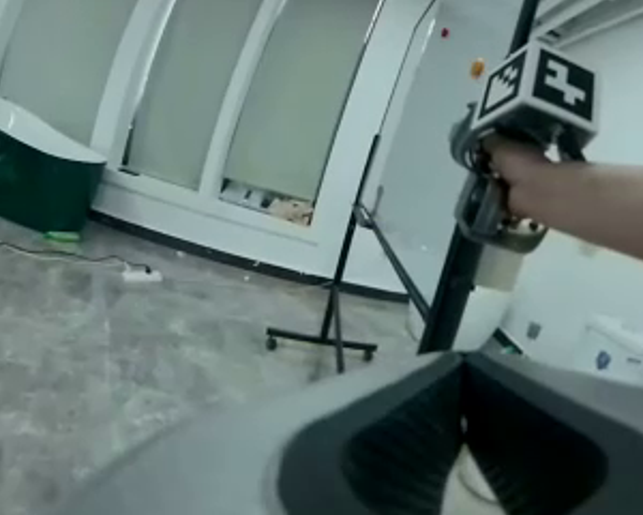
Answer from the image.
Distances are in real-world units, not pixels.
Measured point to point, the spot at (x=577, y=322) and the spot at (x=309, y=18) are 2.6 m apart.
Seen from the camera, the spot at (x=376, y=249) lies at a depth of 2.4 m.
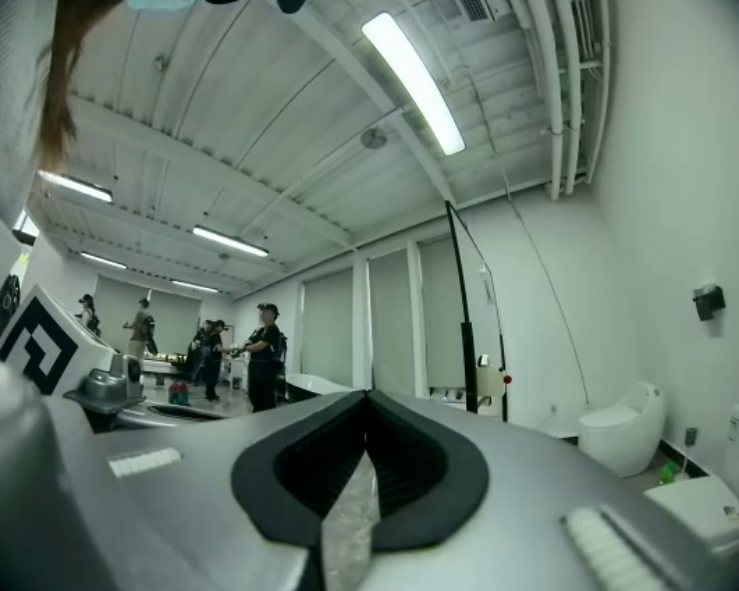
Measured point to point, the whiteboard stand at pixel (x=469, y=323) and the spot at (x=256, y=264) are 3.9 m apart.
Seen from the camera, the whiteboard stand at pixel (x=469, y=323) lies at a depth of 0.7 m.
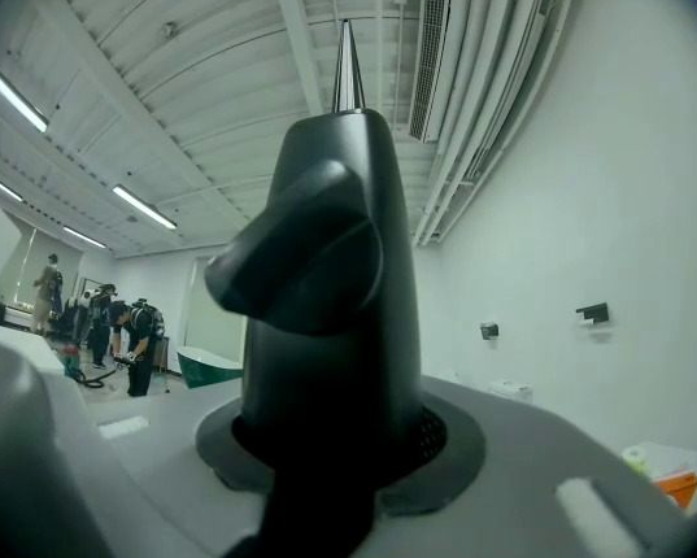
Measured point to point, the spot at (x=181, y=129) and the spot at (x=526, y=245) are 3.1 m apart.
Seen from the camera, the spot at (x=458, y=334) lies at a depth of 2.3 m.
